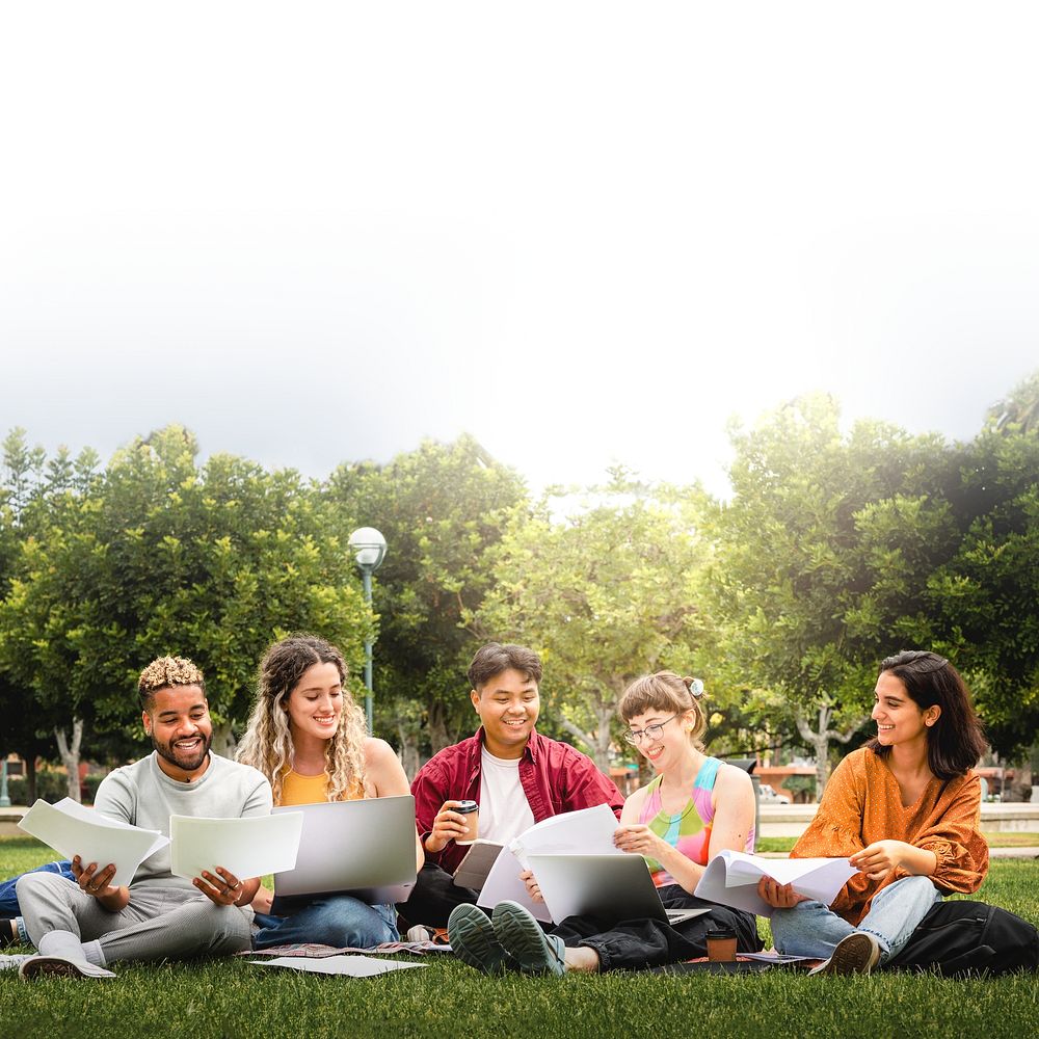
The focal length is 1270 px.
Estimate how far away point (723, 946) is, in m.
5.344
